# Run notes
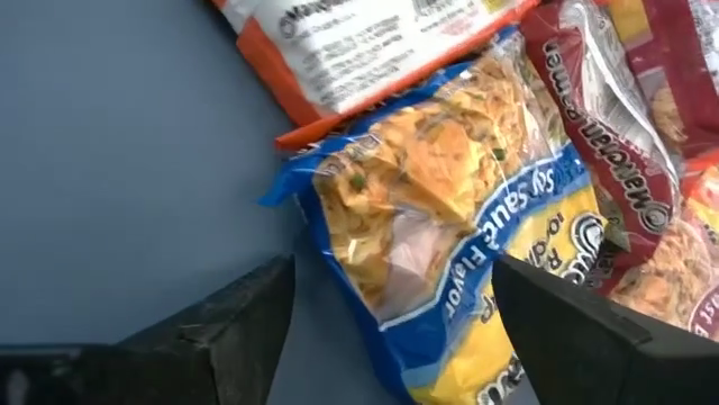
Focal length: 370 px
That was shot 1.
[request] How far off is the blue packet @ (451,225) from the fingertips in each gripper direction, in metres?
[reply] right 0.017 m / up 0.012 m / forward 0.006 m
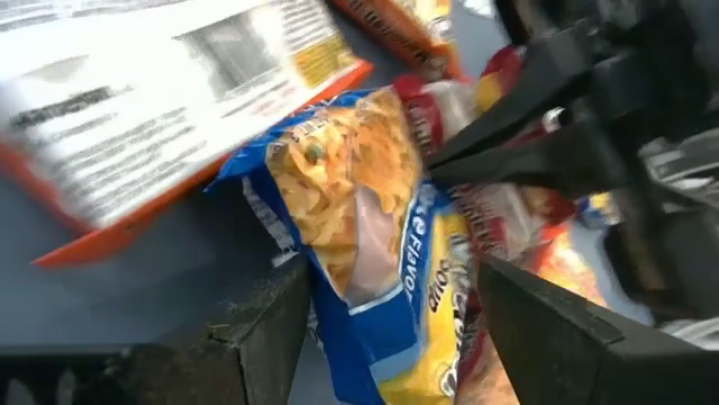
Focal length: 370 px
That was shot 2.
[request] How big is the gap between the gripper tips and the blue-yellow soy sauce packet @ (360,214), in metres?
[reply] 0.020 m
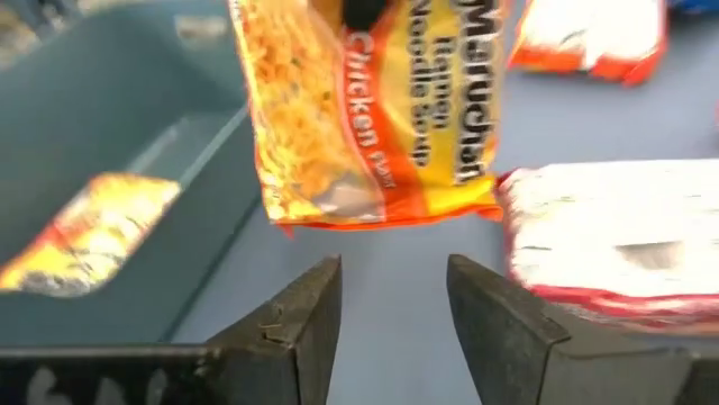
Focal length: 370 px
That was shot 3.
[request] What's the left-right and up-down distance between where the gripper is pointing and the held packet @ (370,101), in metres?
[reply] left 0.007 m / up 0.045 m
